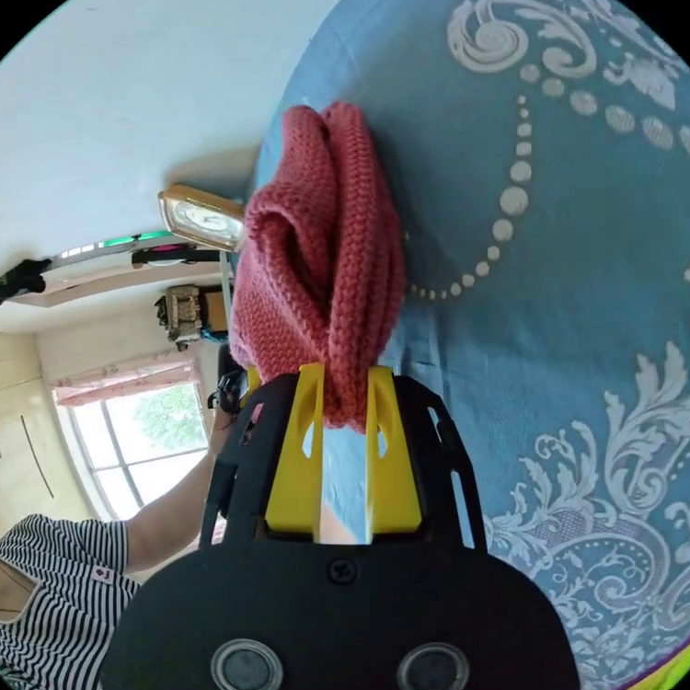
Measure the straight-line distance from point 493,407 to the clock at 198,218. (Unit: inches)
50.2 inches
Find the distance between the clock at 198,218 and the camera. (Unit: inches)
38.6 inches
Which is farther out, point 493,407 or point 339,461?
point 339,461
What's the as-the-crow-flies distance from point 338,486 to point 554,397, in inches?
20.1 inches
